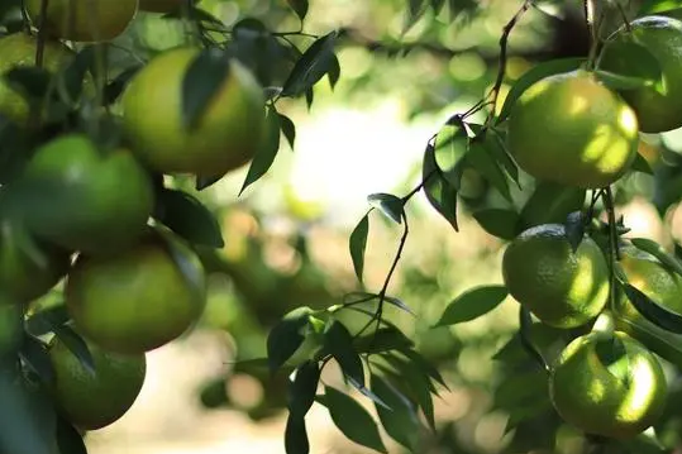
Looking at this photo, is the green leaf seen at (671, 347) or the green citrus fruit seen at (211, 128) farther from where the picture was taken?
The green leaf.
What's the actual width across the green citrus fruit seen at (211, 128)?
Approx. 65 millimetres.
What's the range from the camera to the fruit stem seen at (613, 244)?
Approx. 1034 millimetres.
